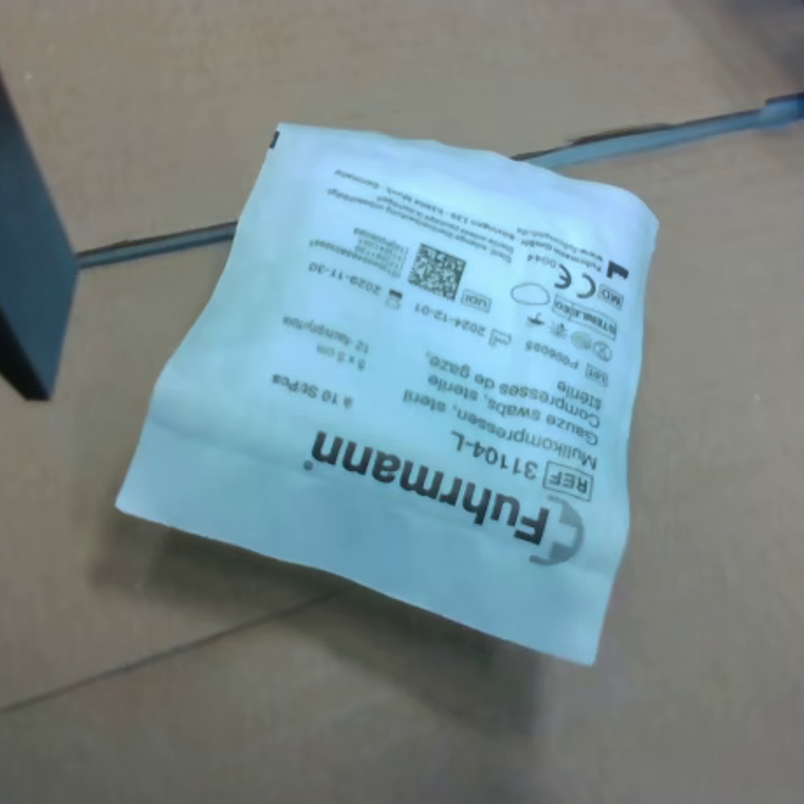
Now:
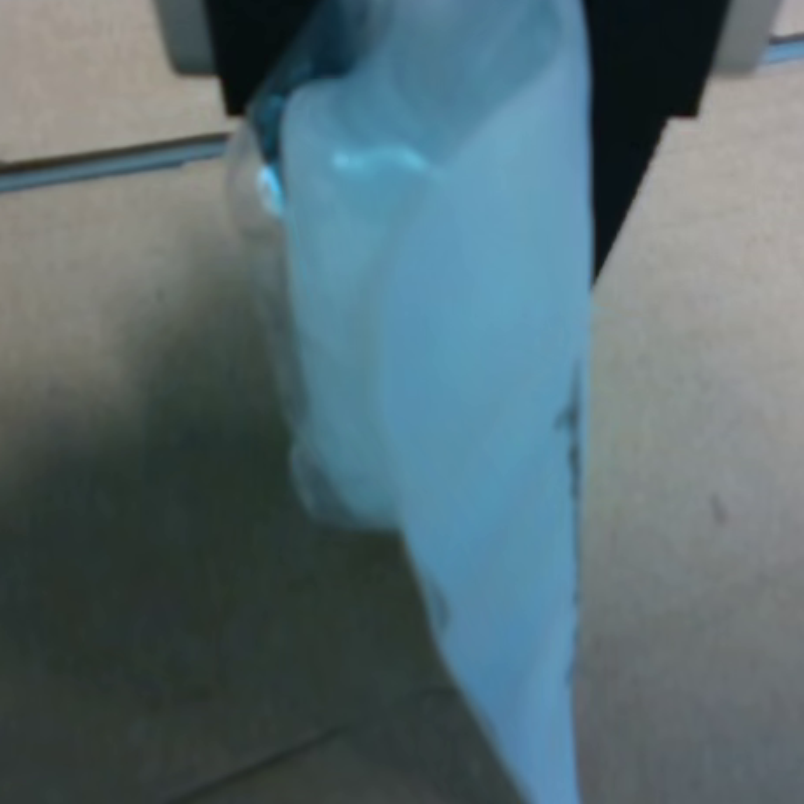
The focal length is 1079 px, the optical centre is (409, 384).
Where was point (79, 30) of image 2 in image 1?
[173, 141]
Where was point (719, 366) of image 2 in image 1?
hidden
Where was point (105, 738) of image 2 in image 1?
[202, 590]
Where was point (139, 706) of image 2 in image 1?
[220, 574]
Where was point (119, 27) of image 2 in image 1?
[199, 137]
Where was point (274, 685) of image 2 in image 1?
[295, 566]
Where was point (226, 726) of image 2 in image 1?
[268, 587]
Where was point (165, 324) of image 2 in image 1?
hidden
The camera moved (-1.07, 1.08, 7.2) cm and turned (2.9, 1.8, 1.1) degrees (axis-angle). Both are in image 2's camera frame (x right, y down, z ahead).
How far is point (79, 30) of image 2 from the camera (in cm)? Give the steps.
Match in image 1: (173, 141)
Lens distortion: small
With the camera's turn undone = (173, 141) rotated by (-2.9, -1.8, -1.1) degrees = (136, 201)
Parallax in y = 201 - 30 = 171 px
Pixels from centre = 201 - 384 = -183 px
Depth = (focal length * move down - pixels from centre * move ahead) / parallax = (1079 * 1.08 - (-183) * 7.2) / 171 = (1165.32 - (-1317.6)) / 171 = 2482.92 / 171 = 14.5 cm
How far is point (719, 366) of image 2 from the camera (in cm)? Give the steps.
Match in image 1: hidden, so can't triangulate
Depth by eye ~ 13.6 cm
